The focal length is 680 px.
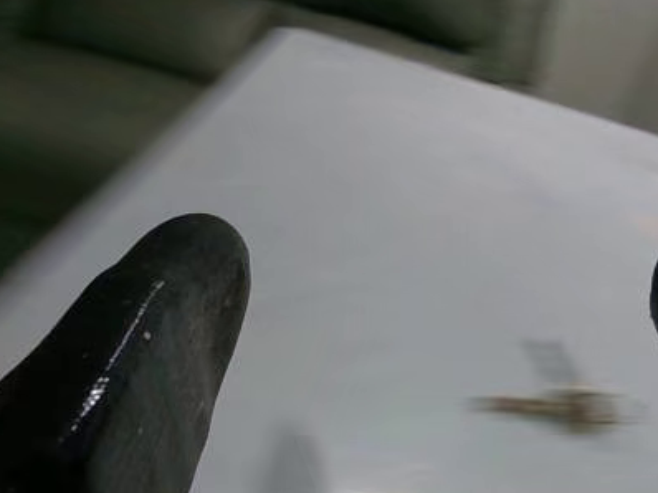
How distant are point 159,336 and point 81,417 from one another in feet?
0.041

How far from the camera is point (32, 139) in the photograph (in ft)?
3.526

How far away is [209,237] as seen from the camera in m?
0.096

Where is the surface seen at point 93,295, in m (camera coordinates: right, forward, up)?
(-0.026, 0.078, -0.005)

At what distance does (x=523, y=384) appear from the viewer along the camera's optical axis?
1.022 feet

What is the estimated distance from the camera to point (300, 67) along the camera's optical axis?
743mm

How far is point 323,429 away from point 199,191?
0.630 ft

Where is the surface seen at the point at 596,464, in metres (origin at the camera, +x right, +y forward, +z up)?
(0.110, 0.273, -0.090)

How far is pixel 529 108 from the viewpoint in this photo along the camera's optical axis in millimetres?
815

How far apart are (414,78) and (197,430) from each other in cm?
75.8

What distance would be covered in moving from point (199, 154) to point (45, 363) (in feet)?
1.293

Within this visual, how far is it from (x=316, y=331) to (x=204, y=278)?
0.229 metres

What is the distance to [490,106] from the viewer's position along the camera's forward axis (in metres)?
0.792

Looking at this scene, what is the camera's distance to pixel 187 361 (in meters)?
0.082

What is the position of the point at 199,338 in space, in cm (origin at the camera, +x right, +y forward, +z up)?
(-1.5, 8.5, -1.1)

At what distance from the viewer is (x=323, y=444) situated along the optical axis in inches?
10.00

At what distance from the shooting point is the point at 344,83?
743 millimetres

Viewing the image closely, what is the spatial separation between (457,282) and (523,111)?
1.590 ft
